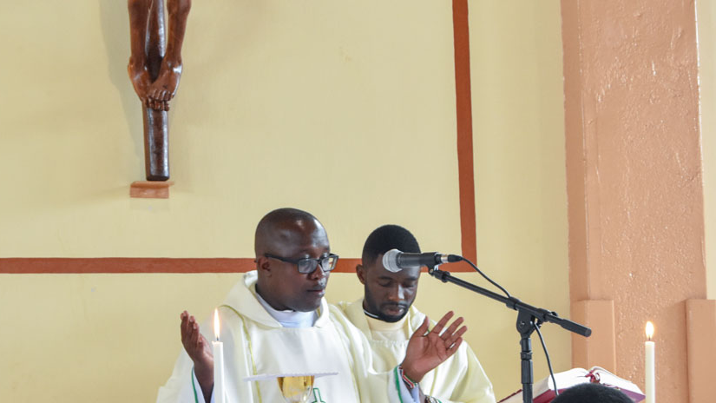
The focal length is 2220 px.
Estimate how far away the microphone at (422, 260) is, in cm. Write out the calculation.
Edge pixels: (381, 260), (463, 260)
Actual size parallel to the image plane ≈ 24.9 cm
Size in pixels = 463 - 381 = 82 px
Depth = focal length * actual size / size in pixels = 2220 * 24.9 / 82 = 674.1 cm
